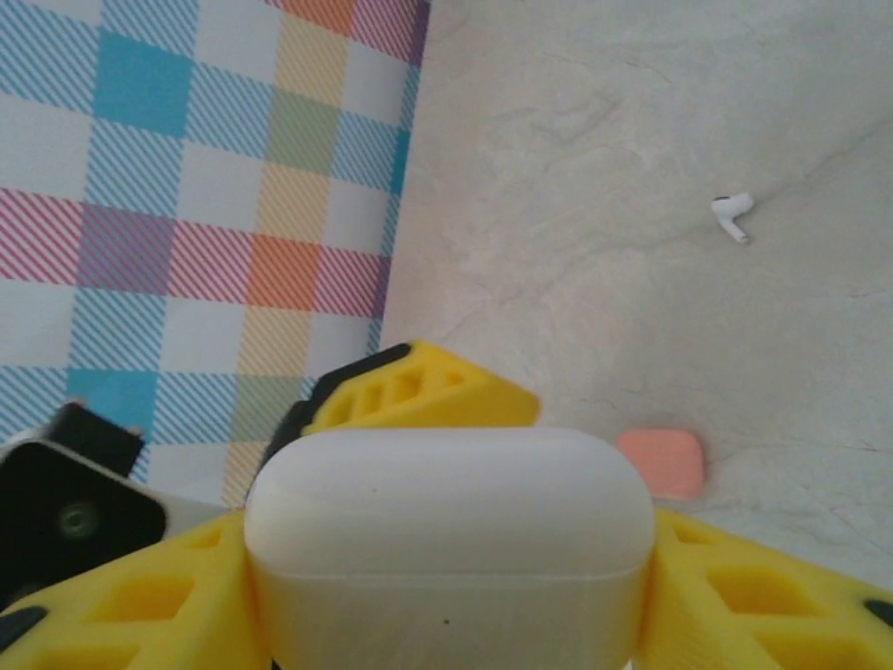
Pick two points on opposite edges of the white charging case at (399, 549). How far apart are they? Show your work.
Actual size: about 5.4 cm
Edge pixels: (247, 549), (650, 549)
Apparent size = 650 - 247 = 403 px
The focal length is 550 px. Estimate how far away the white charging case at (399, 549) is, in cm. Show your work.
Distance = focal length * actual size / apparent size = 550 * 5.4 / 403 = 7.4 cm
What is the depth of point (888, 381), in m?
0.276
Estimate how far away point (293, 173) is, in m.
0.677
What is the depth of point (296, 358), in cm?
71.5
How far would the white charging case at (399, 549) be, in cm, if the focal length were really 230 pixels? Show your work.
Distance = focal length * actual size / apparent size = 230 * 5.4 / 403 = 3.1 cm
